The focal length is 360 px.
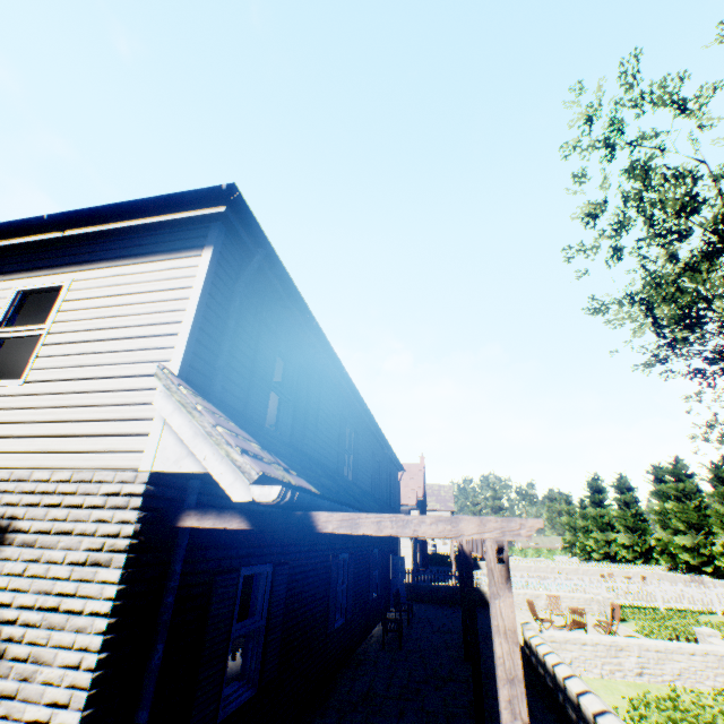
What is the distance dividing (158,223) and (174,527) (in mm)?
3891

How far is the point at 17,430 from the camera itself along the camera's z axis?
159 inches

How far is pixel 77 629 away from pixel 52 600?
0.39m

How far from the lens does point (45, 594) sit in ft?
10.4

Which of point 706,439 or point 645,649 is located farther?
point 706,439

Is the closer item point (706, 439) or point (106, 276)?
point (106, 276)

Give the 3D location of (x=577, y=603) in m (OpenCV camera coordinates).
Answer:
(10.65, 11.94, 17.89)

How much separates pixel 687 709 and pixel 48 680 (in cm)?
1152

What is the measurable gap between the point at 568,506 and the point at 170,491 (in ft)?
270

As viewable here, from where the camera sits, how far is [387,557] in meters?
16.9

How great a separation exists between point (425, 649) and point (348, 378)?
8.62 metres

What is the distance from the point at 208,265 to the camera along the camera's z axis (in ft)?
14.9

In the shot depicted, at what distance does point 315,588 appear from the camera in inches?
298

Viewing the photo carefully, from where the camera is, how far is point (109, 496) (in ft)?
11.3

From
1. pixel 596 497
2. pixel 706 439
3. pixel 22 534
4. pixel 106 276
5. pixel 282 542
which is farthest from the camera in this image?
pixel 596 497

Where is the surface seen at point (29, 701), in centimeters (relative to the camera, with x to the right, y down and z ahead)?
(-259, 265, 282)

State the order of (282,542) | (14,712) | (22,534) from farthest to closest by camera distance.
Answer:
(282,542) > (22,534) > (14,712)

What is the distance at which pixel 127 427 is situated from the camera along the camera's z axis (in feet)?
12.3

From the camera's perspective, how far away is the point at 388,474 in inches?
736

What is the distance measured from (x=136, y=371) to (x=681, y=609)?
1160 inches

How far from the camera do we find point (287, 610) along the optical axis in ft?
20.5

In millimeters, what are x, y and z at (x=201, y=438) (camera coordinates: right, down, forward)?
(-1503, 717, 3398)
